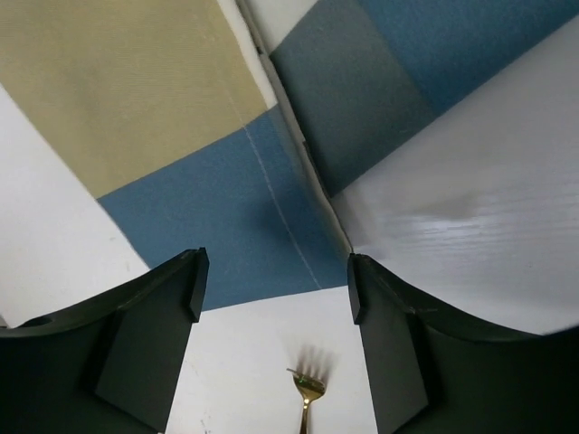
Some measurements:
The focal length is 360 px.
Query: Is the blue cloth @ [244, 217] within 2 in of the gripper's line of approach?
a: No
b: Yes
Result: b: Yes
